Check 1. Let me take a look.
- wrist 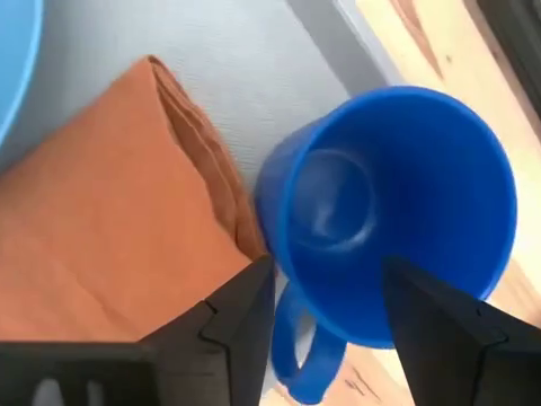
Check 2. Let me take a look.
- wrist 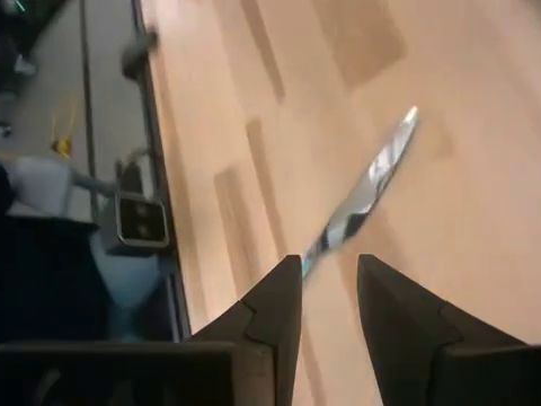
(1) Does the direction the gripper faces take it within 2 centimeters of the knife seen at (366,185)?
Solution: No
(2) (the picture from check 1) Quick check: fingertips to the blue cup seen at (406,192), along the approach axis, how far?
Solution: 6.9 centimeters.
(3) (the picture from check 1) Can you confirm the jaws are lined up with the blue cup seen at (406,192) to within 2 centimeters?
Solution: No
